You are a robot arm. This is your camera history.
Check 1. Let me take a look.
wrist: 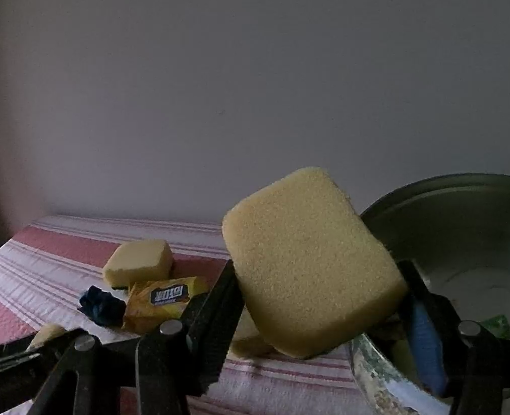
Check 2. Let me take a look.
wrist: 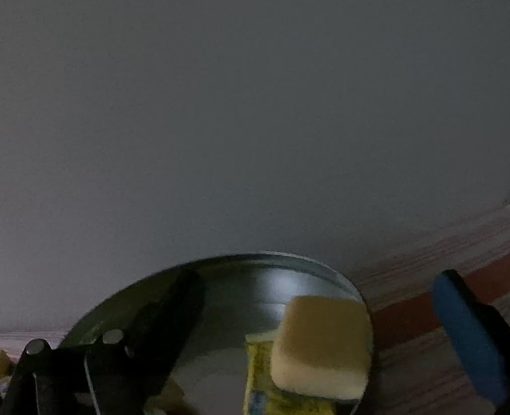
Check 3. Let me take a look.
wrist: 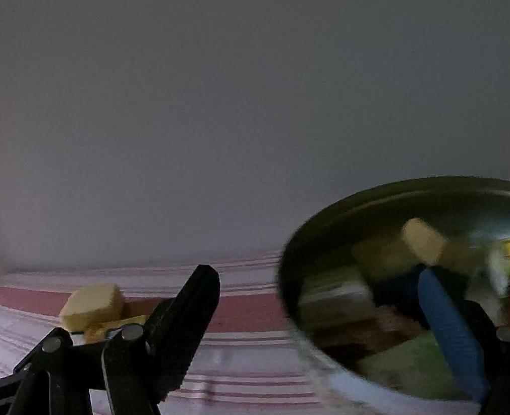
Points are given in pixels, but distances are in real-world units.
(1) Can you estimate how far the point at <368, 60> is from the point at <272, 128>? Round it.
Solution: About 13 centimetres.
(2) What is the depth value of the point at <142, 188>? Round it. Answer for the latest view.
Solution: About 41 centimetres.
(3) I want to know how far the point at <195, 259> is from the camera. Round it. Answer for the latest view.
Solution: About 44 centimetres.
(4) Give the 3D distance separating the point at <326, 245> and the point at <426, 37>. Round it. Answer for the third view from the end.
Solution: About 26 centimetres.
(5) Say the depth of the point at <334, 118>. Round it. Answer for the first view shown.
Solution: About 33 centimetres.
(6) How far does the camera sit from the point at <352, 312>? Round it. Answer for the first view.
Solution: About 9 centimetres.
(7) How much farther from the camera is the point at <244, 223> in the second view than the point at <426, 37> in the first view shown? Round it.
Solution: 15 centimetres.
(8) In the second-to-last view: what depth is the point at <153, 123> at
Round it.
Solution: About 34 centimetres.
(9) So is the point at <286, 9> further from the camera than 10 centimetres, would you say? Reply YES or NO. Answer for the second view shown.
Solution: YES.
